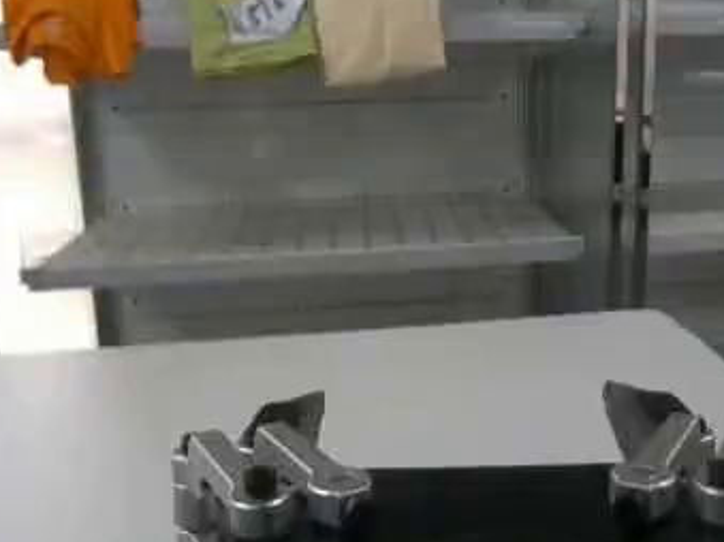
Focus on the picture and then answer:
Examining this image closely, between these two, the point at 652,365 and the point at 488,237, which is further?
the point at 488,237

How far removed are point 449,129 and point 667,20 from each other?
1.705 feet

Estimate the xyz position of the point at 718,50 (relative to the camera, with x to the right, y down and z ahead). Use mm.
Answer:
(775, -480, 1440)

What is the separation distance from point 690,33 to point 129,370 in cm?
99.9

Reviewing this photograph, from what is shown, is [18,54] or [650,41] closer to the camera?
[650,41]

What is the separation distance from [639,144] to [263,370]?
0.72m

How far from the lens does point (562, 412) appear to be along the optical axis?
469 mm

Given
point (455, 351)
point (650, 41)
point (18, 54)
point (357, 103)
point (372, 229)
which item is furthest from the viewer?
point (357, 103)

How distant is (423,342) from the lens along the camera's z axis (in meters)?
0.61

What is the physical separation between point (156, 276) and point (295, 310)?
17.13 inches

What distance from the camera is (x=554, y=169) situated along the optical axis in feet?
4.49

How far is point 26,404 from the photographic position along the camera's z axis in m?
0.55

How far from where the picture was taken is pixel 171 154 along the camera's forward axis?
1.50 meters

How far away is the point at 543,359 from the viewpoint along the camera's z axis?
0.55 metres

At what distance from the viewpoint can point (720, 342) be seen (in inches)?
61.97

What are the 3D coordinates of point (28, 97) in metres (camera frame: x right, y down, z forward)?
(-0.738, -0.390, 1.676)

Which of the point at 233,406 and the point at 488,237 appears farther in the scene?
the point at 488,237

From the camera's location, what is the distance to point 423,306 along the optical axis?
154.1 centimetres

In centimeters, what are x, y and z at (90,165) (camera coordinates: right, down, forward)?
(-54.4, -21.5, 151.2)

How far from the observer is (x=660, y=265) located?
153.6 centimetres

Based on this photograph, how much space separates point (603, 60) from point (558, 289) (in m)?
0.48

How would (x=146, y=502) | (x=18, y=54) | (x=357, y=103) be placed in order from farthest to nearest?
(x=357, y=103)
(x=18, y=54)
(x=146, y=502)

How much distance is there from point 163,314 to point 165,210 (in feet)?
0.73
